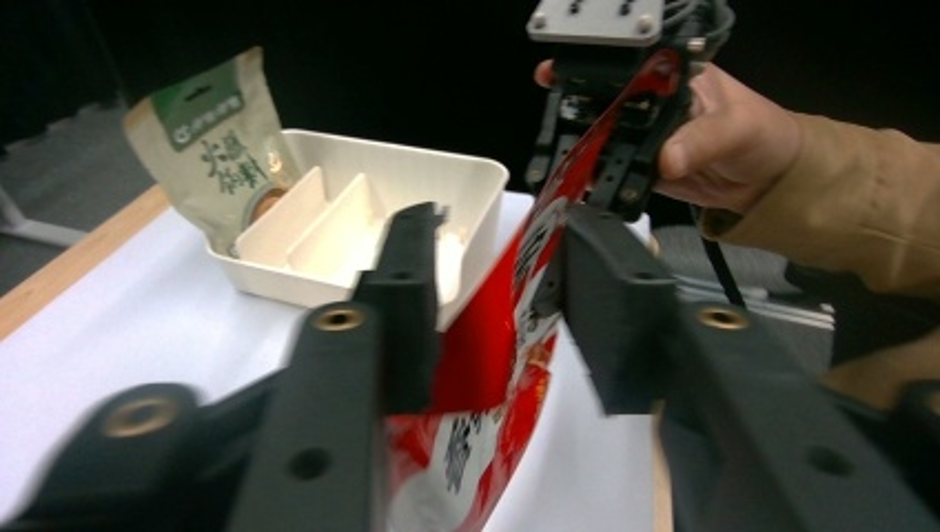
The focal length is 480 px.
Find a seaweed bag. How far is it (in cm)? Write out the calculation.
Location: (205, 134)
Endpoints: (188, 81), (251, 221)
Size in the image = sqrt((251 - 188)**2 + (221 - 81)**2) = 154 px
Physical size ~ 11.7 cm
Depth = focal length * physical size / size in the image = 480 * 11.7 / 154 = 36.5 cm
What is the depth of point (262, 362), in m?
0.371
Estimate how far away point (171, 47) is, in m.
1.215
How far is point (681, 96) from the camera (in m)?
0.224
